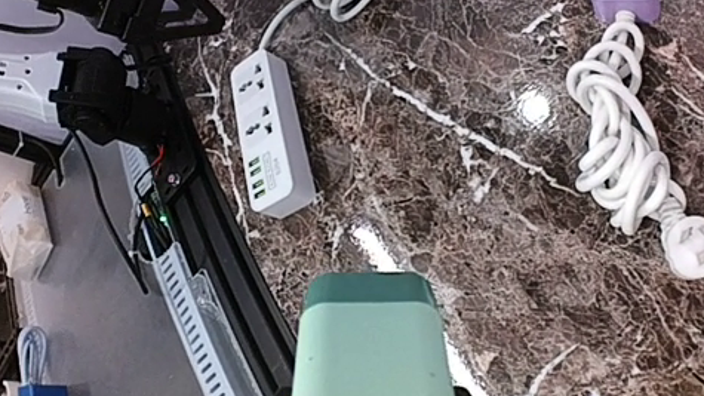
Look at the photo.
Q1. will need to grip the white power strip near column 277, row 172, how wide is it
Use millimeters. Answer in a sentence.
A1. It's about 57 mm across.

